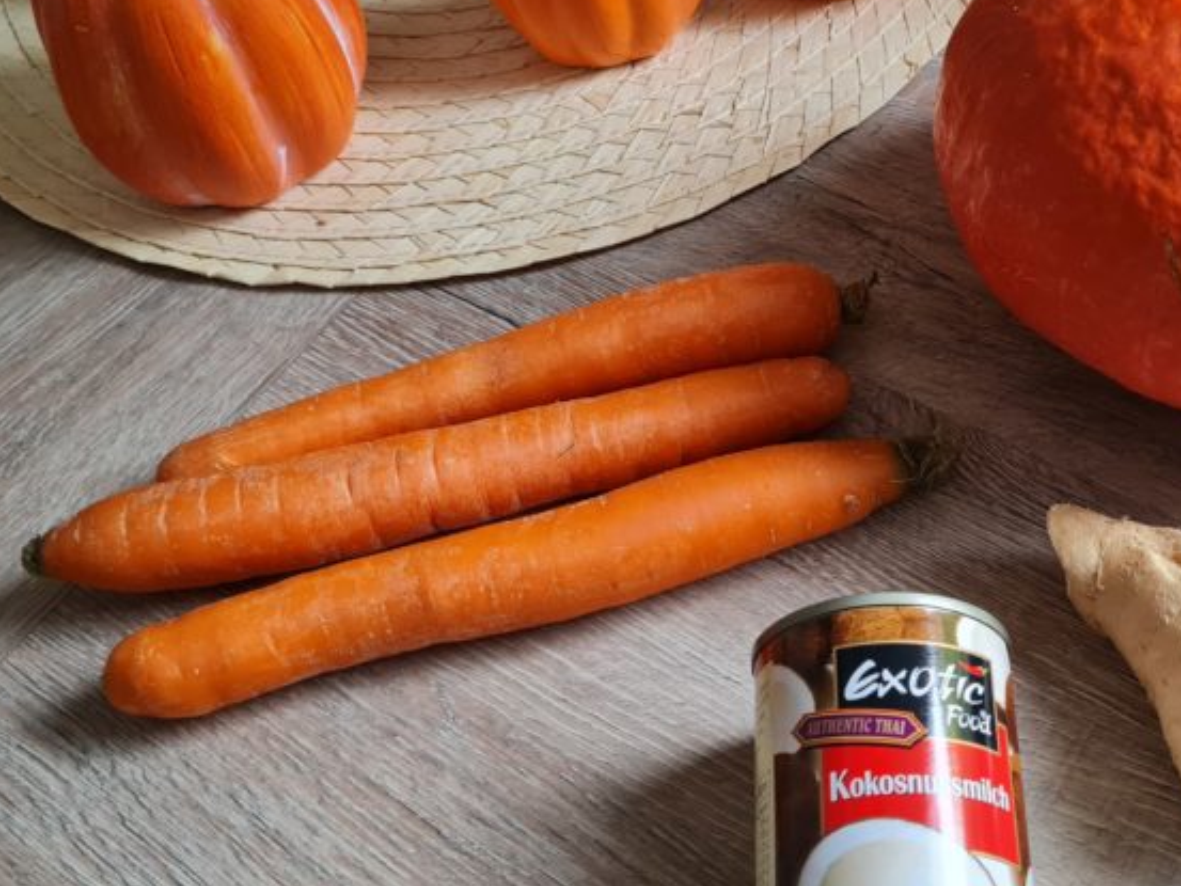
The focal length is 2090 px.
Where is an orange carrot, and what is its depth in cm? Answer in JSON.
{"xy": [511, 571], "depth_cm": 47.8}
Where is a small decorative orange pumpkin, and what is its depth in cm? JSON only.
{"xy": [193, 22], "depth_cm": 51.1}
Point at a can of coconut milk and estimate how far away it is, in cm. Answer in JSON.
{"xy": [891, 799], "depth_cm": 40.6}
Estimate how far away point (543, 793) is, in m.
0.461
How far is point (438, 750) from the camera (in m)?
0.469
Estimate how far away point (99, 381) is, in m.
0.534
